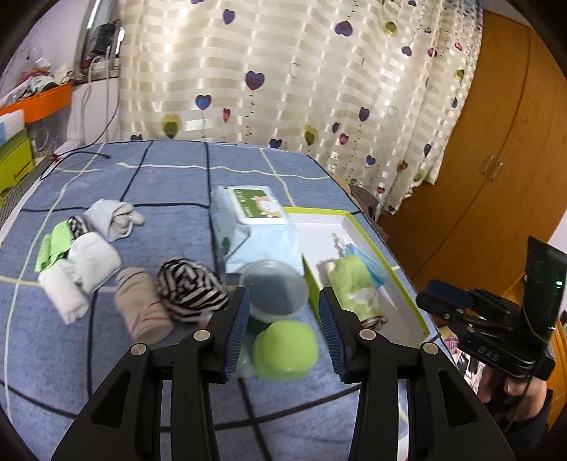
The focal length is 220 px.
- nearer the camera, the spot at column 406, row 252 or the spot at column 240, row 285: spot at column 240, row 285
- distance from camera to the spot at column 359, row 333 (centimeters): 8
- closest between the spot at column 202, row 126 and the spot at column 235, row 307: spot at column 235, row 307
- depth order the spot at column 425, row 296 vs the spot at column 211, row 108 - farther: spot at column 211, row 108
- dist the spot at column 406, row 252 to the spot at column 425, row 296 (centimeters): 101
